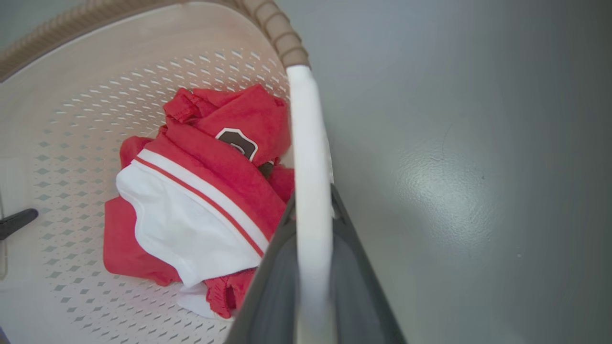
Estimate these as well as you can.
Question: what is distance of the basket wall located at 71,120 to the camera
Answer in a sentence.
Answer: Relative to the camera, the basket wall located at 71,120 sits at a depth of 19.8 cm.

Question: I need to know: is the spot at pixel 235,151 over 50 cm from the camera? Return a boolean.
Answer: false

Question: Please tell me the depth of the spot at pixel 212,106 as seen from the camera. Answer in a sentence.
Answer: Relative to the camera, the spot at pixel 212,106 sits at a depth of 20.3 cm.

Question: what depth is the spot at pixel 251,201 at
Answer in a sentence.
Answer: Looking through the camera, the spot at pixel 251,201 is about 19.0 cm away.

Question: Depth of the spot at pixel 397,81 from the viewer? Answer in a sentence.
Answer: From the lens, the spot at pixel 397,81 is about 22.1 cm away.

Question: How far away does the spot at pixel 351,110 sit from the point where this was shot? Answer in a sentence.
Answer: Measured from the camera, the spot at pixel 351,110 is 22.6 cm away.

